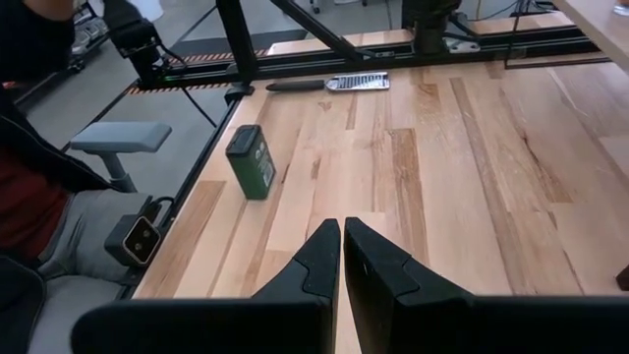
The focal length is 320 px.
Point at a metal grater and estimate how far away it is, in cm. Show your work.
Pixel: (366, 82)
Edges: (325, 84), (388, 80)
Apparent span = √((388 − 325)² + (84 − 80)²) = 63 px
True span ≈ 11.6 cm
Distance = focal length × true span ÷ apparent span = 320 × 11.6 ÷ 63 = 58.9 cm
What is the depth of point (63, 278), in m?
0.583
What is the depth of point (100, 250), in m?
0.620
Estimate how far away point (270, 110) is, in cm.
58.1
